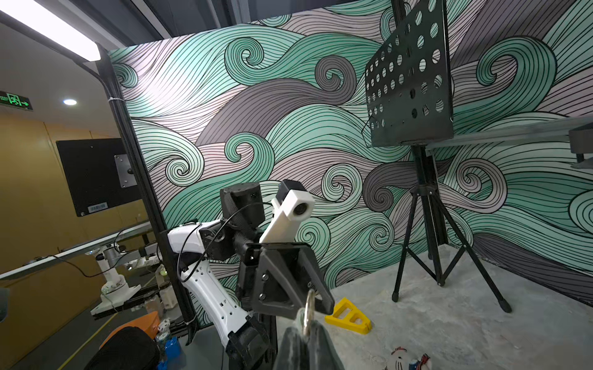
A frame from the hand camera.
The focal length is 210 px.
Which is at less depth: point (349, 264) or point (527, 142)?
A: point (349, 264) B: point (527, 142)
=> B: point (527, 142)
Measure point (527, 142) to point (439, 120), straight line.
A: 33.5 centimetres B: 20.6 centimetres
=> A: 33.5 centimetres
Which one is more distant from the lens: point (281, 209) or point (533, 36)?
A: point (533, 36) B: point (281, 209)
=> A: point (533, 36)
